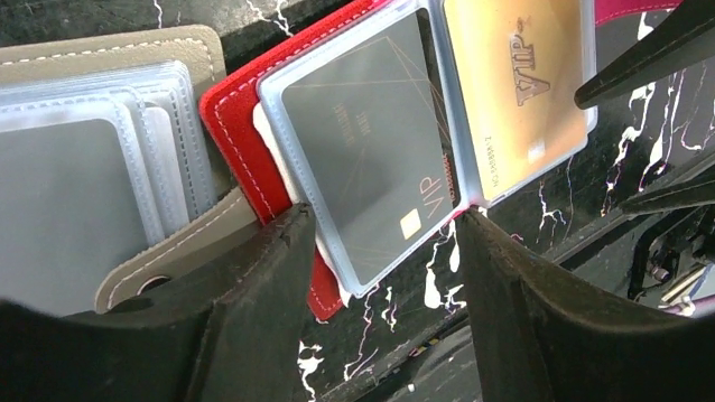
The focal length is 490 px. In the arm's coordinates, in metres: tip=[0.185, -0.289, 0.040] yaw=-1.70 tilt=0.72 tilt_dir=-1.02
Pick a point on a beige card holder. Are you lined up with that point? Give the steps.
Beige card holder: at (95, 54)
Where the gripper would land, going straight down: (363, 199)
Offset right in the image ≈ -0.064 m
Offset up in the image ≈ 0.054 m
Image right, in the arm's axes = (cos(yaw), sin(yaw)) = (cos(-1.70), sin(-1.70)) = (-0.129, -0.992)
Image up, in the arm's axes = (-sin(yaw), cos(yaw)) = (0.992, -0.129)
Move = offset right × image right + offset up × image up = -0.064 × (-0.129, -0.992) + 0.054 × (0.992, -0.129) = (0.062, 0.057) m
Target = tip + move = (0.185, -0.289) + (0.062, 0.057) = (0.247, -0.232) m
Length of the move = √(0.062² + 0.057²) = 0.084 m
Lined up (within 0.02 m)? 0.084 ≥ 0.02, so no
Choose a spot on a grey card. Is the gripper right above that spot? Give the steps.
Grey card: at (369, 138)
Where the gripper would land, going straight down: (363, 199)
Offset right in the image ≈ 0.002 m
Offset up in the image ≈ 0.021 m
Image right, in the arm's axes = (cos(yaw), sin(yaw)) = (cos(-1.70), sin(-1.70)) = (-0.129, -0.992)
Image up, in the arm's axes = (-sin(yaw), cos(yaw)) = (0.992, -0.129)
Move = offset right × image right + offset up × image up = 0.002 × (-0.129, -0.992) + 0.021 × (0.992, -0.129) = (0.021, -0.005) m
Target = tip + move = (0.185, -0.289) + (0.021, -0.005) = (0.206, -0.294) m
Length of the move = √(0.021² + (-0.005)²) = 0.022 m
Lined up (within 0.02 m)? 0.022 ≥ 0.02, so no
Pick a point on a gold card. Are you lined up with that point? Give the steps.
Gold card: at (514, 66)
Where the gripper would land, going straight down: (363, 199)
Offset right in the image ≈ 0.060 m
Offset up in the image ≈ 0.037 m
Image right, in the arm's axes = (cos(yaw), sin(yaw)) = (cos(-1.70), sin(-1.70)) = (-0.129, -0.992)
Image up, in the arm's axes = (-sin(yaw), cos(yaw)) = (0.992, -0.129)
Move = offset right × image right + offset up × image up = 0.060 × (-0.129, -0.992) + 0.037 × (0.992, -0.129) = (0.029, -0.064) m
Target = tip + move = (0.185, -0.289) + (0.029, -0.064) = (0.214, -0.353) m
Length of the move = √(0.029² + (-0.064)²) = 0.070 m
Lined up (within 0.02 m)? 0.070 ≥ 0.02, so no
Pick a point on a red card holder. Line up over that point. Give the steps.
Red card holder: at (231, 105)
Where the gripper would land, going straight down: (363, 199)
Offset right in the image ≈ -0.039 m
Offset up in the image ≈ 0.040 m
Image right, in the arm's axes = (cos(yaw), sin(yaw)) = (cos(-1.70), sin(-1.70)) = (-0.129, -0.992)
Image up, in the arm's axes = (-sin(yaw), cos(yaw)) = (0.992, -0.129)
Move = offset right × image right + offset up × image up = -0.039 × (-0.129, -0.992) + 0.040 × (0.992, -0.129) = (0.045, 0.034) m
Target = tip + move = (0.185, -0.289) + (0.045, 0.034) = (0.230, -0.255) m
Length of the move = √(0.045² + 0.034²) = 0.056 m
Lined up already (within 0.02 m)? 0.056 ≥ 0.02, so no
